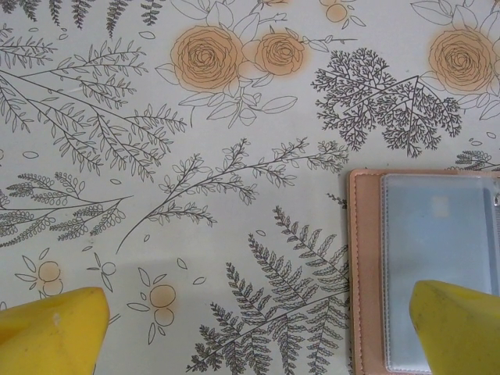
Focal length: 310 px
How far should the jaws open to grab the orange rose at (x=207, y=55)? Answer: Probably around 3.9 cm.
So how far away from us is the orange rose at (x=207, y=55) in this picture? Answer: Roughly 17.0 cm from the viewpoint.
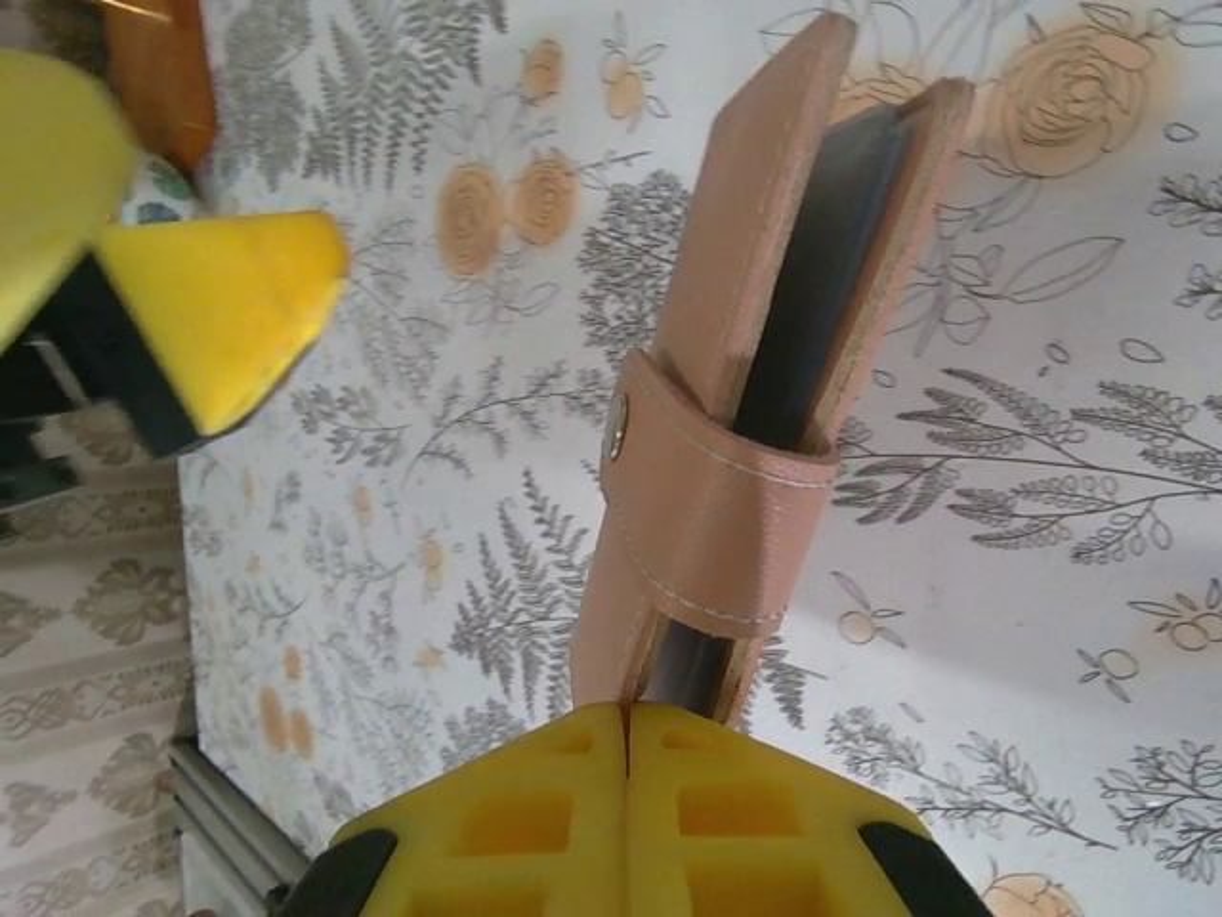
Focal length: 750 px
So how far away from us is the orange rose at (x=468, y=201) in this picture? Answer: Roughly 26.4 cm from the viewpoint.
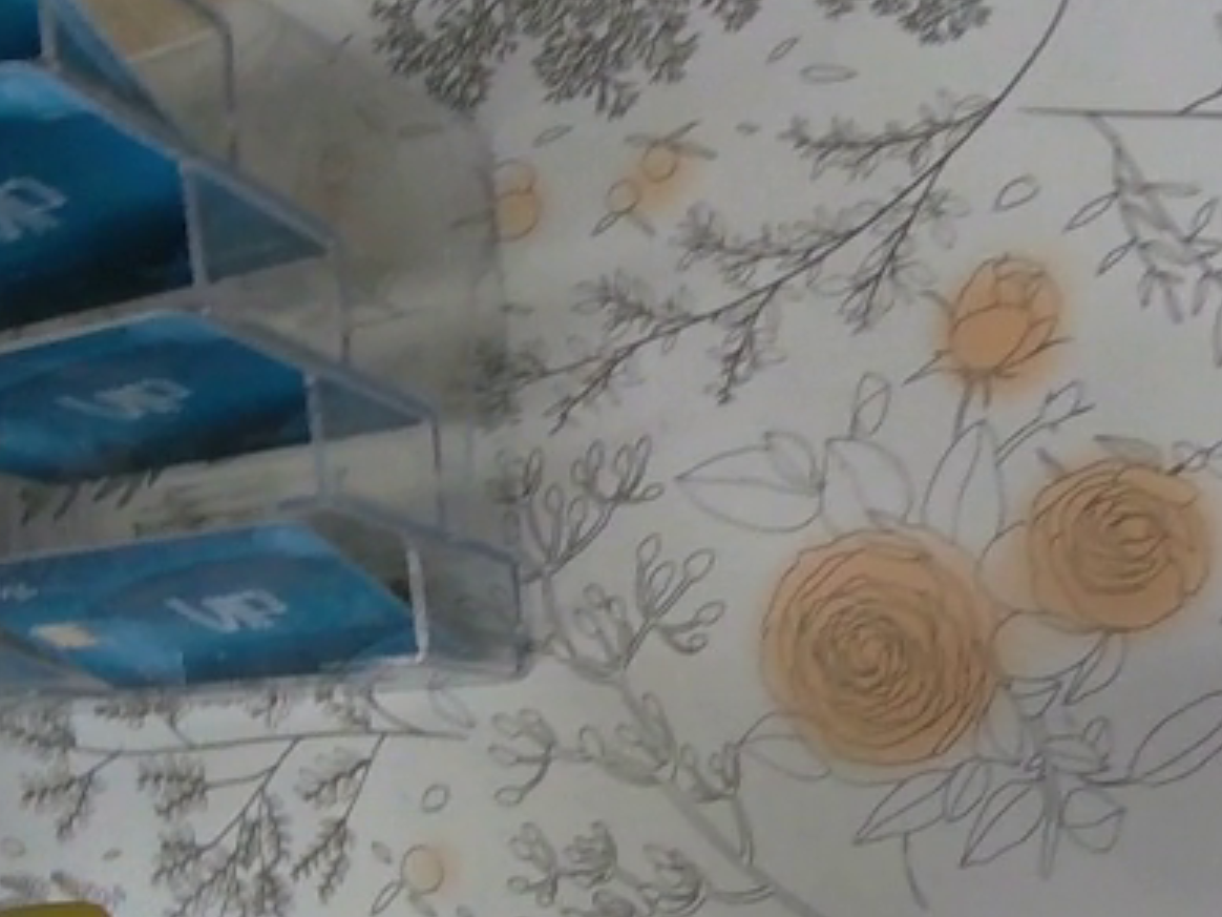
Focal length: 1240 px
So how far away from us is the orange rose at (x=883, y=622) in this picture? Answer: Roughly 20.0 cm from the viewpoint.
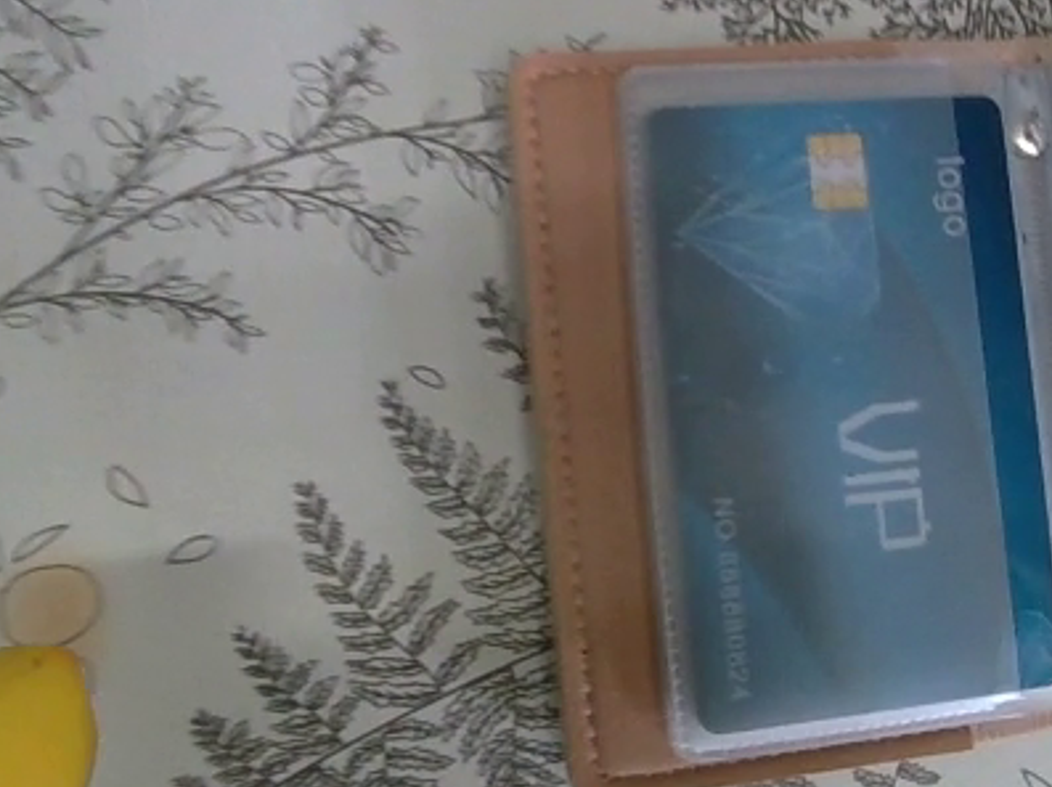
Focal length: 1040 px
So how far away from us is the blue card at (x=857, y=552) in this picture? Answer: Roughly 14.2 cm from the viewpoint.
